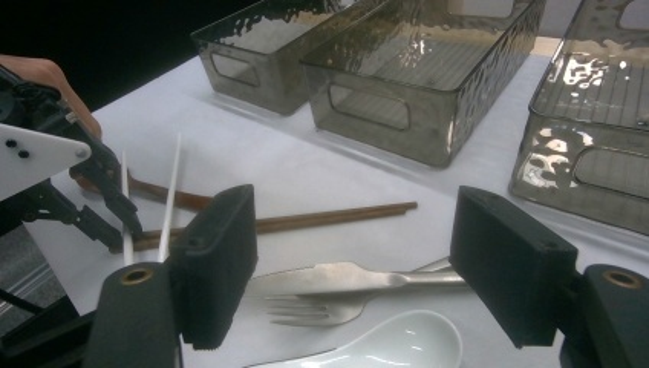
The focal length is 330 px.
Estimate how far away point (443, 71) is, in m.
0.400
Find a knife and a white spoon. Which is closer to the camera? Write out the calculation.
Knife: pixel (328, 278), depth ≈ 21.6 cm
White spoon: pixel (414, 341), depth ≈ 18.5 cm
Comparison: 18.5 < 21.6
Answer: white spoon
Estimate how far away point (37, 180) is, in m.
0.178
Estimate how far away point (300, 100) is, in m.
0.392
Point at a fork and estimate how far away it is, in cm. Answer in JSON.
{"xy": [316, 310], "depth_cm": 21.4}
